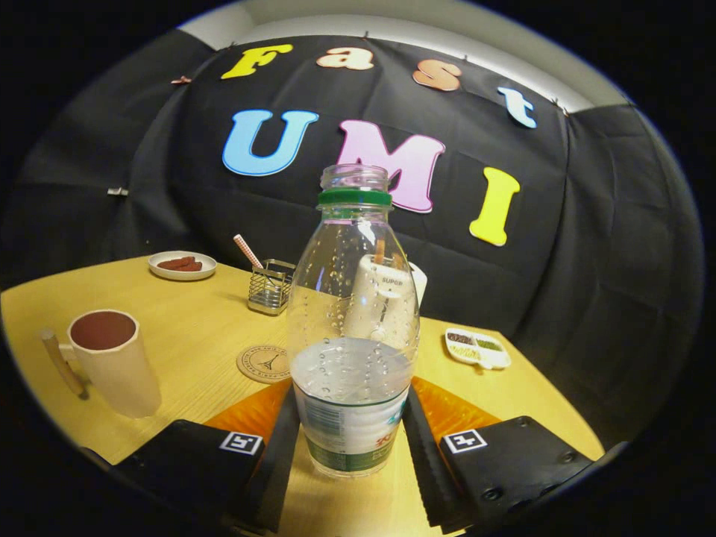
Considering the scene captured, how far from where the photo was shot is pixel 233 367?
0.255m

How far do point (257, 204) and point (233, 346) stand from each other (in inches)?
22.52

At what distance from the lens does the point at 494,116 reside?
0.655m

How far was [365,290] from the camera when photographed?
0.294 ft

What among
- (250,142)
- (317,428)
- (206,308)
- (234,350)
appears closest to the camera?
(317,428)

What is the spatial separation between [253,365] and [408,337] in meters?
0.252

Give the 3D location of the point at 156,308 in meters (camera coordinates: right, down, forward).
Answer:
(-0.376, 0.080, 0.335)

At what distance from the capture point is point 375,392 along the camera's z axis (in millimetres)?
90

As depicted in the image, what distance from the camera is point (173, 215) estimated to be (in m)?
0.748

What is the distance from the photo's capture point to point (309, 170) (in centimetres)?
69.7

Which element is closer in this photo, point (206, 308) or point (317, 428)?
point (317, 428)

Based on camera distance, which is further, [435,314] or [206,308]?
[435,314]

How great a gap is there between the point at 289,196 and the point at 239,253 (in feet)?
0.893

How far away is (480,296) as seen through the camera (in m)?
0.755

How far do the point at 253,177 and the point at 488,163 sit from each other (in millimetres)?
794

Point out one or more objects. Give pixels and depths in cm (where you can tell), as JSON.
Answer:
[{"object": "worktop", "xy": [191, 335], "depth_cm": 29.5}, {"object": "cup", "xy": [112, 358]}]

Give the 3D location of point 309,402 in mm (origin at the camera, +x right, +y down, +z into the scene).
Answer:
(-22, 69, 94)

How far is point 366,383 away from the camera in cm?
8.9
